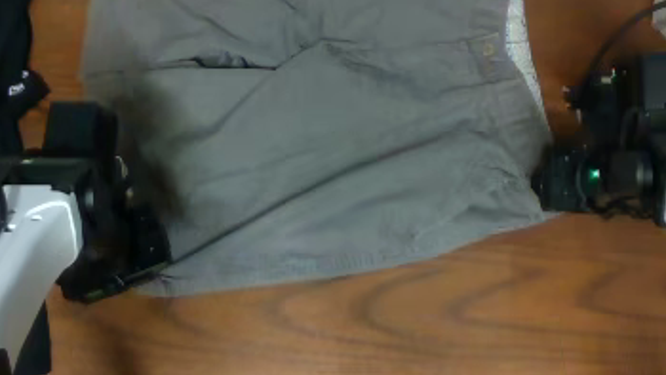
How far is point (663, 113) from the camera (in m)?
0.691
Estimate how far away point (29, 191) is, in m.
0.601
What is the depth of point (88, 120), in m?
0.707
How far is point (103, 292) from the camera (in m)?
0.790
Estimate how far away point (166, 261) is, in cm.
78.5
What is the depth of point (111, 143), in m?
0.735
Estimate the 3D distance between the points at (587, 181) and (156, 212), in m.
0.393
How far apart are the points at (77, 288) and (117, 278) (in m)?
0.038
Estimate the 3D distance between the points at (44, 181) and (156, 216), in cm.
19.7
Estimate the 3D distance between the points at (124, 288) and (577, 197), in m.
0.426
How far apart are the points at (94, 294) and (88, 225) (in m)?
0.167
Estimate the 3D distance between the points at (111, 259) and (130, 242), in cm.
2.8
